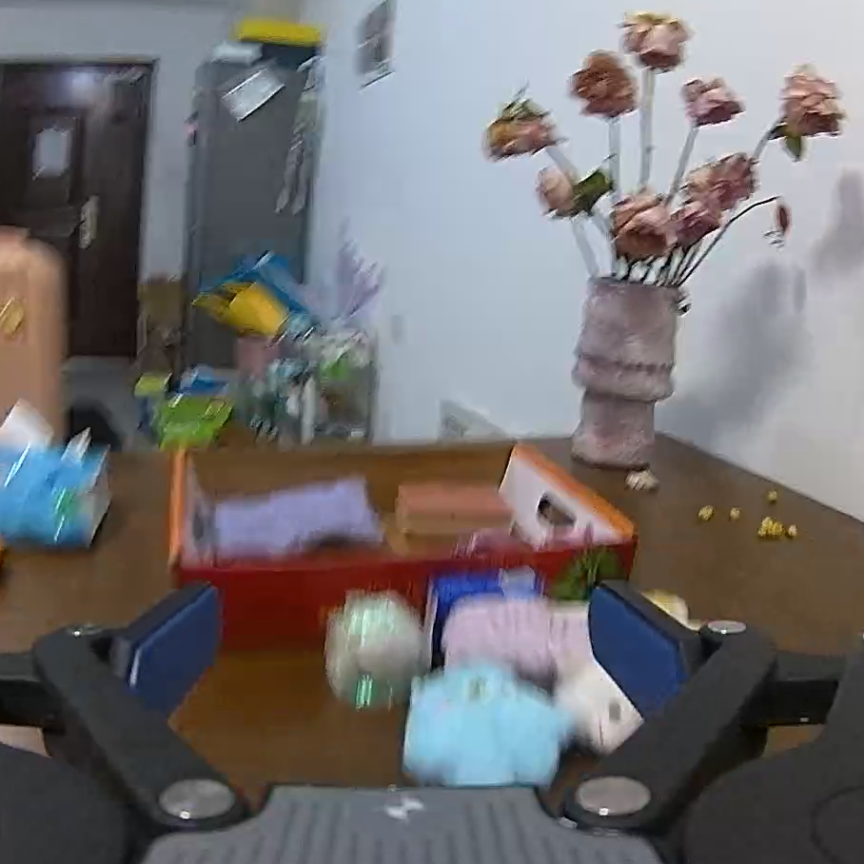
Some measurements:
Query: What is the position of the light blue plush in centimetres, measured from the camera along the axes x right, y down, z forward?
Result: 3.6, 15.5, 33.3
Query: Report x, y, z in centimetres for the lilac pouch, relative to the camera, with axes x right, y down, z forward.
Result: -9.8, 8.6, 57.7
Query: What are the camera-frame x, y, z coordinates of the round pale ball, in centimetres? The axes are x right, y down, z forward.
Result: -1.9, 13.1, 38.7
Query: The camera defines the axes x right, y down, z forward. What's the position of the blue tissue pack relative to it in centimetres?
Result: -30.8, 6.2, 52.4
